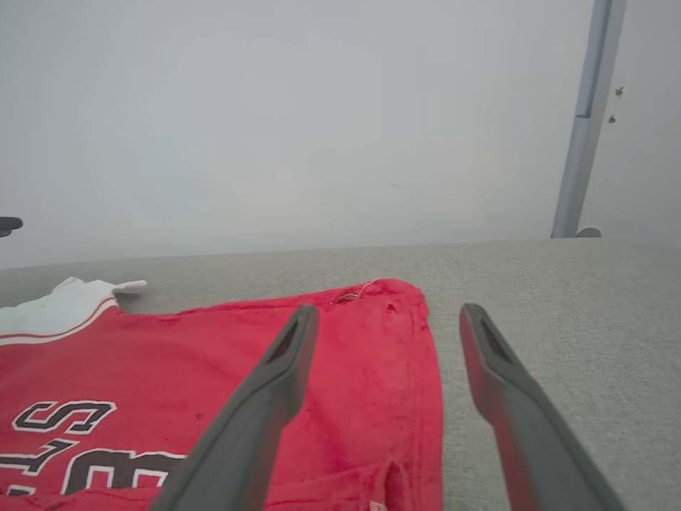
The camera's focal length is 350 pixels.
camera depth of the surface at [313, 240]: 608 mm
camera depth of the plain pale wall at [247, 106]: 500 mm
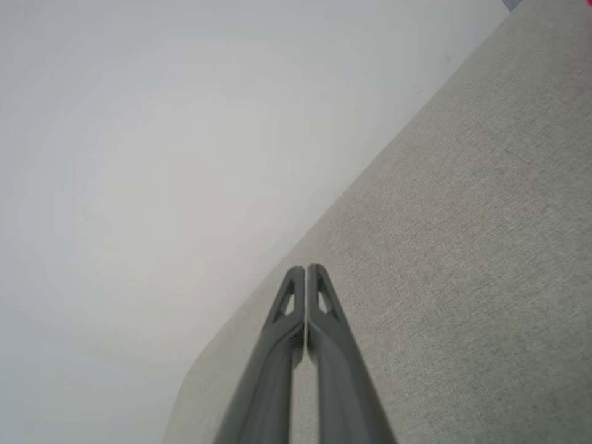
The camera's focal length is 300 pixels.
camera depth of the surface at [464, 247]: 201 mm
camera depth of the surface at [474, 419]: 153 mm
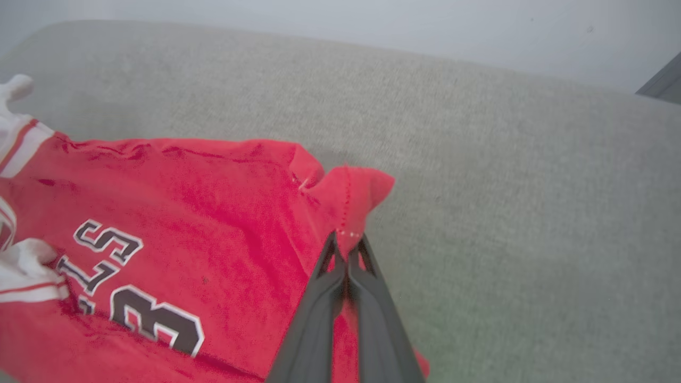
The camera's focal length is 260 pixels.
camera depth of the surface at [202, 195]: 211 mm
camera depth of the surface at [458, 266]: 174 mm
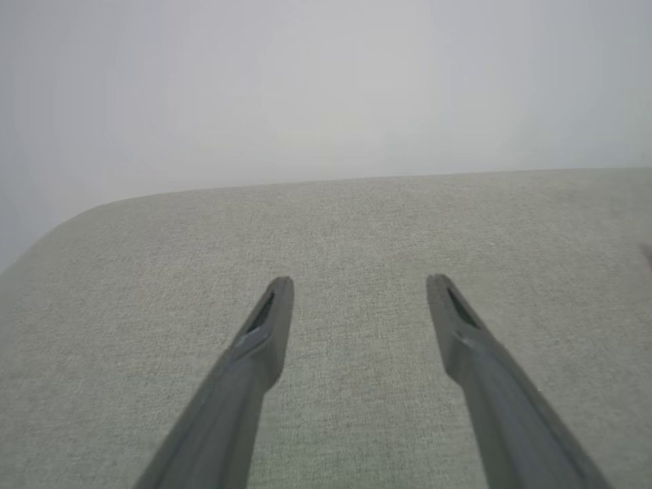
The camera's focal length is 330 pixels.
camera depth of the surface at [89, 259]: 324 mm
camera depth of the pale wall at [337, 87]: 490 mm
